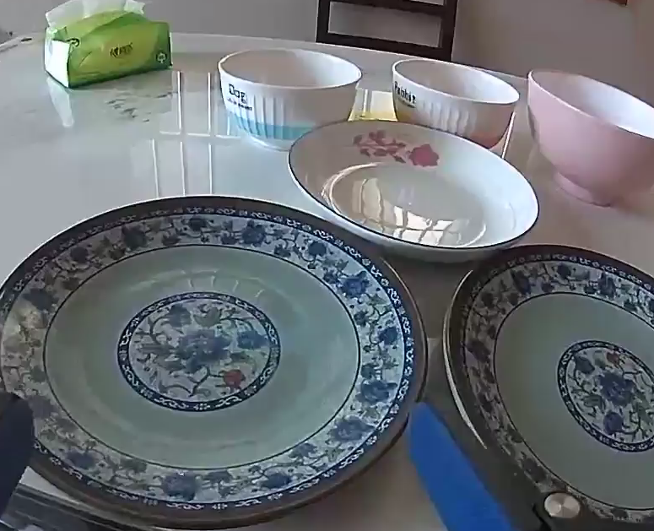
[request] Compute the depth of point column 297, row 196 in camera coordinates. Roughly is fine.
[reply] 34 centimeters.
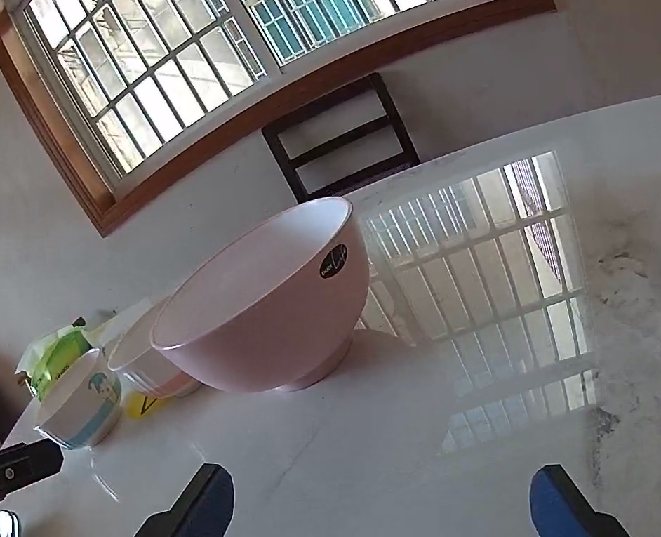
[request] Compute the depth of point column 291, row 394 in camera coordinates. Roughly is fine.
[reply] 26 centimeters.
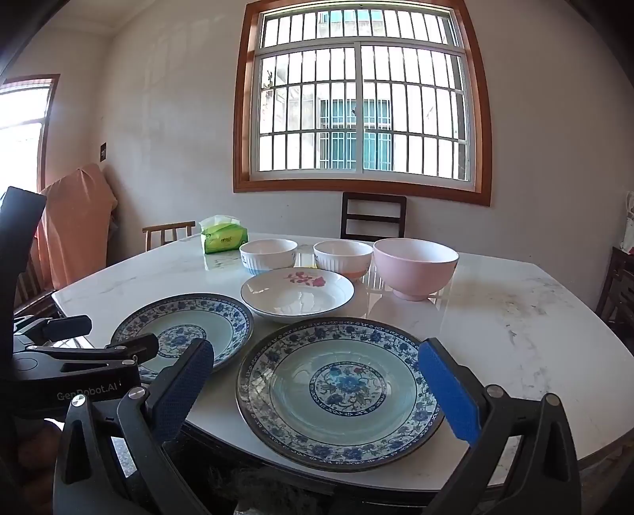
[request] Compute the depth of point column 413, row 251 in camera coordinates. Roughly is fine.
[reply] 44 centimeters.
